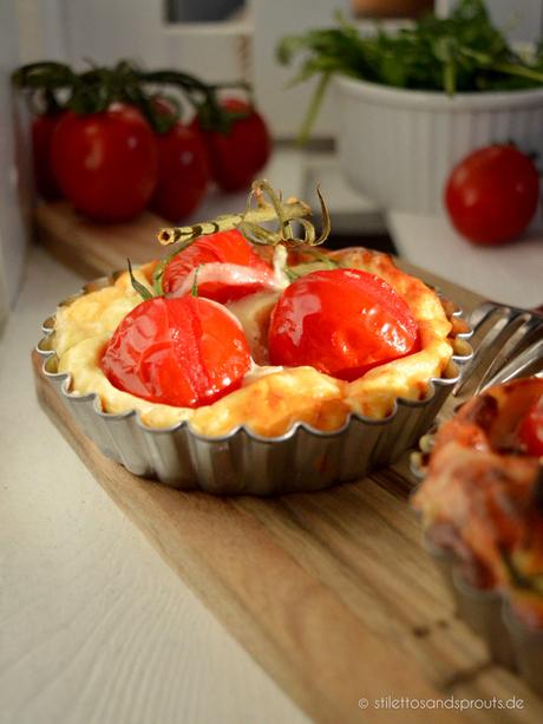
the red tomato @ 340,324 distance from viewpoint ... 16 in
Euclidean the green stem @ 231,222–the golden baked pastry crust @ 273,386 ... 2 in
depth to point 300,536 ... 15 in
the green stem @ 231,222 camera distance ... 16 in
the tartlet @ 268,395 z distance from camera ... 15 in
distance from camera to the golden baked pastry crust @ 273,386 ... 15 in
